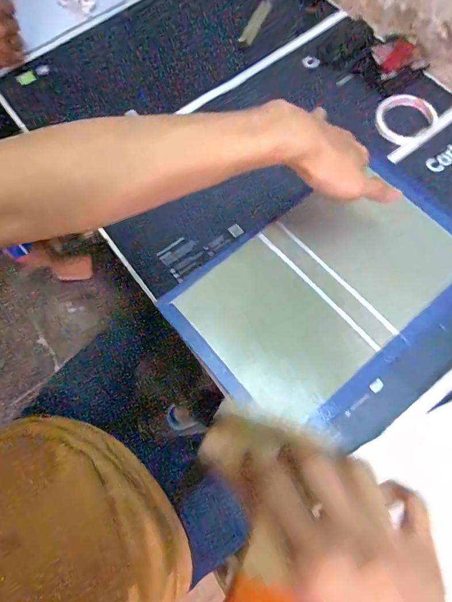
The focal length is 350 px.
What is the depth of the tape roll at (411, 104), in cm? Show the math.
Edges: (380, 134), (427, 101)
True span ≈ 9.6 cm
Span in pixels = √((427 - 380)² + (134 - 101)²) = 57 px
Depth = focal length · true span / span in pixels = 350 · 9.6 / 57 = 58.9 cm
